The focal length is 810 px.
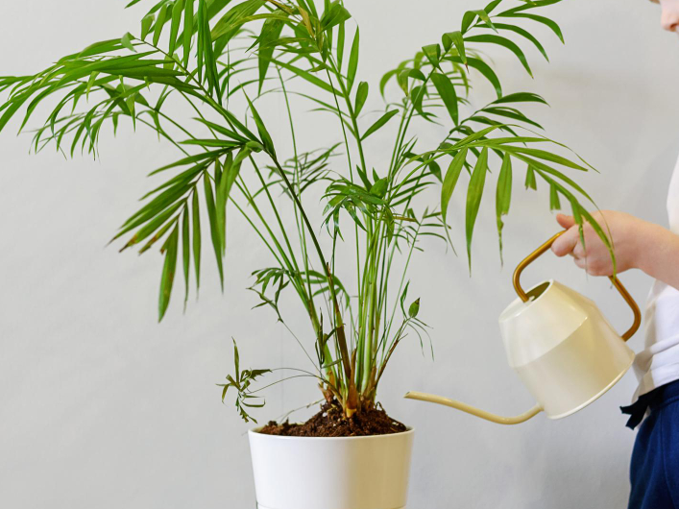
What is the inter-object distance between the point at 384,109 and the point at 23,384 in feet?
2.06

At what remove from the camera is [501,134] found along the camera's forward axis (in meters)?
1.17

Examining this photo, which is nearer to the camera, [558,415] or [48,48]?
[558,415]

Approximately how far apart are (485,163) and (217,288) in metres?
0.51

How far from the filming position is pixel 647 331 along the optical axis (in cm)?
98

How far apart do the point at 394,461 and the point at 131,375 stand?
1.40ft

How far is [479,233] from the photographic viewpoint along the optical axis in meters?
1.15

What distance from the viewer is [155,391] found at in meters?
1.13

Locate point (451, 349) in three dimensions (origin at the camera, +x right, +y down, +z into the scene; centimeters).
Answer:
(16, 14, 115)

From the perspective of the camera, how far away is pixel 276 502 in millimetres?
888

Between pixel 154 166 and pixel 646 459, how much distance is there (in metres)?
0.75

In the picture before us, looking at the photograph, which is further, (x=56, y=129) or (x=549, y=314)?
(x=56, y=129)

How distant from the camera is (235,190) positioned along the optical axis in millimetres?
1140

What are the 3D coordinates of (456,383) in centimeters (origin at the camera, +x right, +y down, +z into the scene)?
(17, 18, 114)

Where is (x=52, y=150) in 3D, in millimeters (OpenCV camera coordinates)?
(-395, -143, 1136)

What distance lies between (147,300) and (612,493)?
72 cm

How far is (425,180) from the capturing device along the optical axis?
115 cm

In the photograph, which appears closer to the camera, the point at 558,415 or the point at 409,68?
the point at 558,415

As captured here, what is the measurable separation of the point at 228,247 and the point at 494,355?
409mm

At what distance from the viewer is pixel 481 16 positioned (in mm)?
822

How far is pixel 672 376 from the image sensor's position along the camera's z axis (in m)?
0.91
